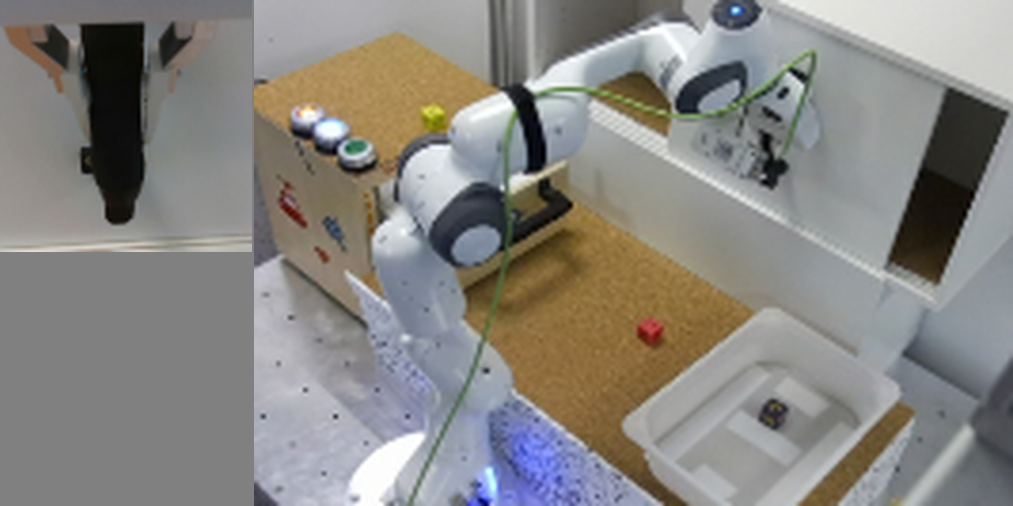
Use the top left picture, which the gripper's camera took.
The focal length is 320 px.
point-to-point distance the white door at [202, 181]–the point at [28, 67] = 273 mm
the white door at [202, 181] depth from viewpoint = 442 mm
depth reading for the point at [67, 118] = 378 mm
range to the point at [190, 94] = 390 mm
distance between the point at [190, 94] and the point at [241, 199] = 185 mm
